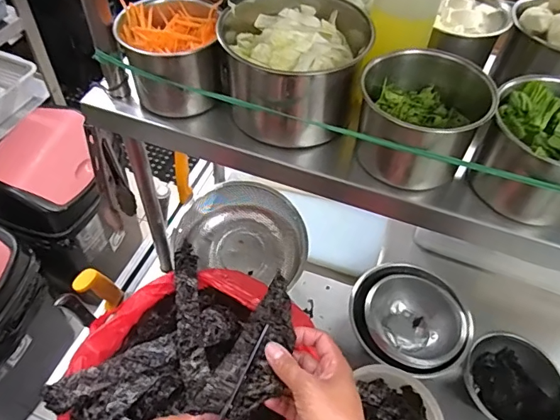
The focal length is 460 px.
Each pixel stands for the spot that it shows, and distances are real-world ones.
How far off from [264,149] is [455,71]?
0.220 m

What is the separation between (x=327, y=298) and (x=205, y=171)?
402 mm

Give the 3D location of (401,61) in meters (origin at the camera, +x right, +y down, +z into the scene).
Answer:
(0.121, -0.148, 0.450)

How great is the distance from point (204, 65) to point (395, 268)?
1.622ft

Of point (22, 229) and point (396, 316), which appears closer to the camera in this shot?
point (396, 316)

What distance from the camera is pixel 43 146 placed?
1.340m

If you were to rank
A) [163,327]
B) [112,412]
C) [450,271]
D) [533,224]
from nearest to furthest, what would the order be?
[533,224] < [112,412] < [163,327] < [450,271]

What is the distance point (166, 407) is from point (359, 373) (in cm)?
26.1

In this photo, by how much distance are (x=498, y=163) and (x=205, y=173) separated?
2.303ft

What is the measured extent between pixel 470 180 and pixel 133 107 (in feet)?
1.285

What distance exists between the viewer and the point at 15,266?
1173 mm

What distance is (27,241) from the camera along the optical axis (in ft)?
4.259

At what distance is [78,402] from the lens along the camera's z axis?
19.56 inches

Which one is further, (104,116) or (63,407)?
(104,116)

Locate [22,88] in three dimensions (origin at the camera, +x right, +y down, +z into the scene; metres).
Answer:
(-0.866, -0.408, 1.499)

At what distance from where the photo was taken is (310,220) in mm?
927

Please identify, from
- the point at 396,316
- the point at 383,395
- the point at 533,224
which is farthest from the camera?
the point at 396,316

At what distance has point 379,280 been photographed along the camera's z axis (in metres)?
0.778

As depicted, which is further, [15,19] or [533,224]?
[15,19]

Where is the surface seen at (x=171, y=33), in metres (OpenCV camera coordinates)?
(-0.122, -0.198, 0.502)

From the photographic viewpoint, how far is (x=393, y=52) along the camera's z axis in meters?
0.439

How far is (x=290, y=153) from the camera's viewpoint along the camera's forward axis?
527 mm

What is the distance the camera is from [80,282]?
2.290 feet
